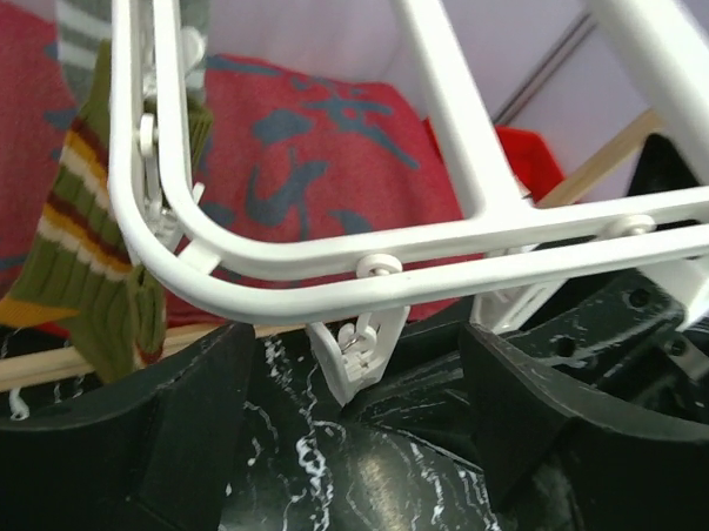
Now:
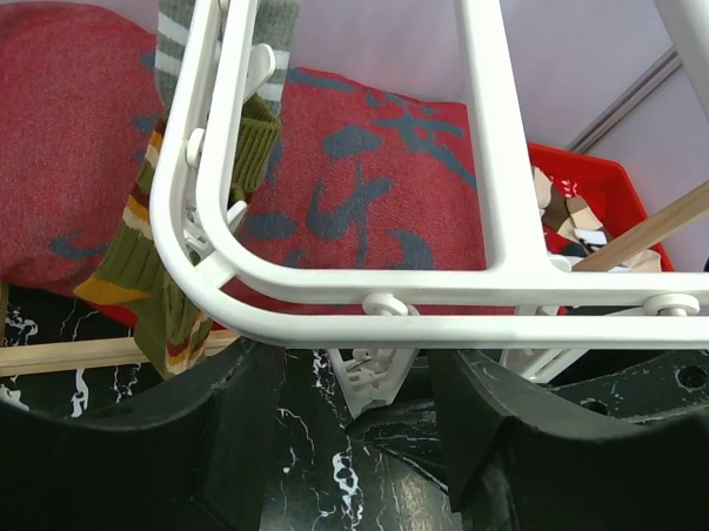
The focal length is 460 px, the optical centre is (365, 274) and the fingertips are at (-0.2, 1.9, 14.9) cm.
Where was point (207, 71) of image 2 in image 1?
[139, 55]
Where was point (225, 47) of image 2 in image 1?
[157, 30]
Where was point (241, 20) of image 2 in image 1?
[168, 0]
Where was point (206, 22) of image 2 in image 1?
[128, 3]
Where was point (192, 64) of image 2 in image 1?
[124, 47]
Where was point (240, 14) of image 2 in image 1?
out of view
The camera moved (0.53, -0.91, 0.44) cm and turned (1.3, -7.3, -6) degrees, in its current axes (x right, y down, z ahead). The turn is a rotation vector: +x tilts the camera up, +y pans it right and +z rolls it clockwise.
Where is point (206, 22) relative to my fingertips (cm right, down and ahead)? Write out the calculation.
Same point in image 1: (128, 3)
Lens distortion: small
Corrected for the turn = (128, 3) rotated by (-1.3, 7.3, 6) degrees = (227, 11)
Shift in x = 227 - 206 = 21 px
Pixels from centre = 227 - 365 = -138 px
Depth = (focal length * move right - pixels from centre * move ahead) / shift = (460 * 0.53 - (-138) * 0.44) / 21 = (243.8 - (-60.72)) / 21 = 304.52 / 21 = 14.5 cm
Right of the camera = (x - centre x) * depth / focal length = (206 - 365) * 14.5 / 460 = -5.0 cm
Down from the camera = (y - centre y) * depth / focal length = (22 - 274) * 14.5 / 460 = -7.9 cm
From the fingertips = (right, down, depth) - fingertips = (-5.0, -7.9, 14.5) - (-0.2, 1.9, 14.9) = (-4.8, -9.8, -0.4) cm
Would the fingertips close on that exact spot? no
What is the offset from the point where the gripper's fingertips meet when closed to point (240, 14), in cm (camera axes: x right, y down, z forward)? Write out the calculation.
Same point in image 1: out of view, so can't triangulate
Estimated depth ~ 14.3 cm
Right of the camera = (x - centre x) * depth / focal length = (240 - 365) * 14.3 / 460 = -3.9 cm
Down from the camera = (y - centre y) * depth / focal length = (14 - 274) * 14.3 / 460 = -8.1 cm
From the fingertips = (right, down, depth) - fingertips = (-3.9, -8.1, 14.3) - (-0.2, 1.9, 14.9) = (-3.7, -10.0, -0.6) cm
Would the fingertips close on that exact spot? no
